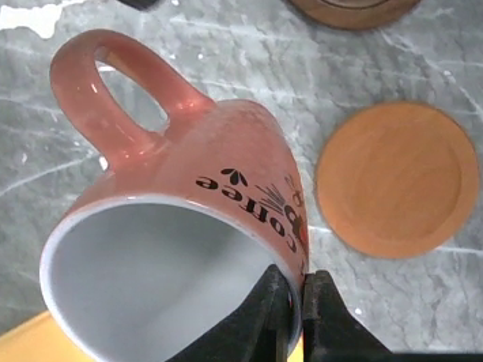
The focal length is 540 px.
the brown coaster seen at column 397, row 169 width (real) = 3.5 inches.
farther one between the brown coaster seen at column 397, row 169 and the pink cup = The brown coaster.
